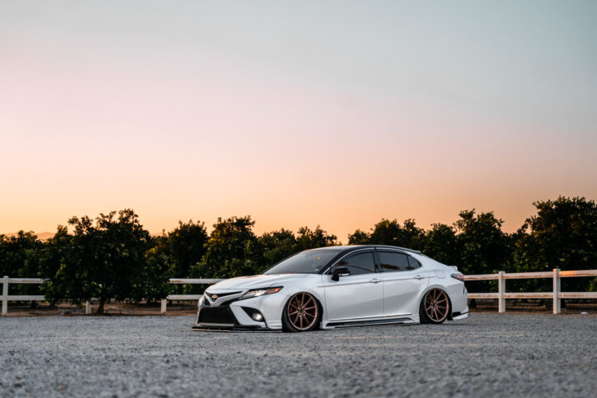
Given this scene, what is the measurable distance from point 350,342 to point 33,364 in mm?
4069

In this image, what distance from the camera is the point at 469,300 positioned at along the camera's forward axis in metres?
38.2

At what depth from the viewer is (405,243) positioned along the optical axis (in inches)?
2480

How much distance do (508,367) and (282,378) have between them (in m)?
2.17

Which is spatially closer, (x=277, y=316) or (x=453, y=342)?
(x=453, y=342)

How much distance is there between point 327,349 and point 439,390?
3.25m

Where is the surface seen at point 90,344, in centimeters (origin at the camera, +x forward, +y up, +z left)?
(955, -204, 292)

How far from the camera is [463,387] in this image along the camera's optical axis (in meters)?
5.25

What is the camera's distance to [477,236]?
41.2 m

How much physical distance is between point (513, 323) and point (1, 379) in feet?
34.1

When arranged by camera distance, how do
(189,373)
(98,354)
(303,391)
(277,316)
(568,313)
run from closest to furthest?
(303,391), (189,373), (98,354), (277,316), (568,313)

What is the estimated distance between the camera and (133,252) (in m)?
21.0

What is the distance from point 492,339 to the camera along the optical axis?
946 centimetres

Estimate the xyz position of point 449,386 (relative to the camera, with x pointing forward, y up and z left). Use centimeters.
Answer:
(531, -147, -118)

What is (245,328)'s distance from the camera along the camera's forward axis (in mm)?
11335

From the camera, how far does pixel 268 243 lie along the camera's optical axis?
73.0 m

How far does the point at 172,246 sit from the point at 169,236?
6.50 ft

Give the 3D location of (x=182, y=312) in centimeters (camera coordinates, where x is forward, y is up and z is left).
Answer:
(2627, -440, 447)

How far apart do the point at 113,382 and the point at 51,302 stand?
15984 millimetres

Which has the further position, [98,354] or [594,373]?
[98,354]

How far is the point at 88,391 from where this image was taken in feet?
17.6

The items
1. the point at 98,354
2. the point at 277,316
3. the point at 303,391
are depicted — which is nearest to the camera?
the point at 303,391

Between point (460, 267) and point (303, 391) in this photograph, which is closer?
point (303, 391)
